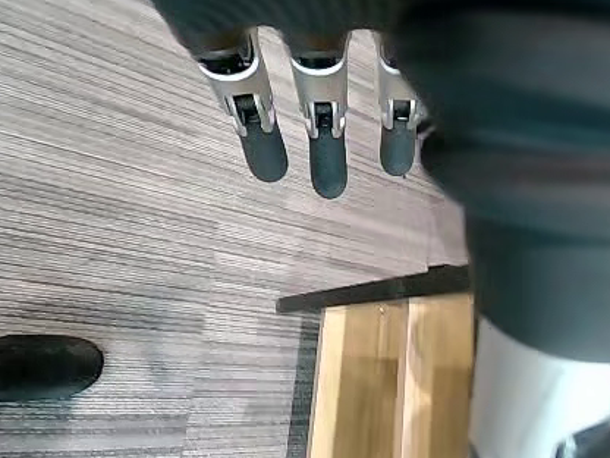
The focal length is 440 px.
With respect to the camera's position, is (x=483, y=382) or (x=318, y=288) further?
(x=318, y=288)

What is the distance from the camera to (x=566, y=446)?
0.068 m

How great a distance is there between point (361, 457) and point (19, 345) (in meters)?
0.402

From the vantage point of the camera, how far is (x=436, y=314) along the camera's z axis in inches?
16.13

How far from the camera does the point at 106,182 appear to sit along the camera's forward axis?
585 mm

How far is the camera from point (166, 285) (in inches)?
23.34

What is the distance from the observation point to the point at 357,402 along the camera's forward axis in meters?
0.565

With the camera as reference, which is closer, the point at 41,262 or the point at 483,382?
the point at 483,382

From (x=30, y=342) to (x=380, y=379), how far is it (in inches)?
15.82

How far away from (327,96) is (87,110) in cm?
53.1

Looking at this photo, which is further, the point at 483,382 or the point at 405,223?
the point at 405,223

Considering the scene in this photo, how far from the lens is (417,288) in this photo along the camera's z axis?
1.252 feet

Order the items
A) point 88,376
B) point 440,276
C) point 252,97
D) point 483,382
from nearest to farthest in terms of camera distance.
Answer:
point 483,382 < point 252,97 < point 440,276 < point 88,376

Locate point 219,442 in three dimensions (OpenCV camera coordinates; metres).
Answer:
(-0.108, 0.277, 0.585)

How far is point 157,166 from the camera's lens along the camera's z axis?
2.018ft

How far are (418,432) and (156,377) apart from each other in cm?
33.4

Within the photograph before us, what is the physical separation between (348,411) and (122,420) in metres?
0.268

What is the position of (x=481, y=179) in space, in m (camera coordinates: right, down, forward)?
(0.025, -0.007, 0.060)

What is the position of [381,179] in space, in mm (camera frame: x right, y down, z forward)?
(141, -89, 791)

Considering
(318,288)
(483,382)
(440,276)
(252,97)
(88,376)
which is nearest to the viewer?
(483,382)

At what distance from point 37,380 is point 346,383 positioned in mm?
335

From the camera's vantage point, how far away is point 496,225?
6.3cm

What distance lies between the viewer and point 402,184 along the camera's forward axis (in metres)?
0.813
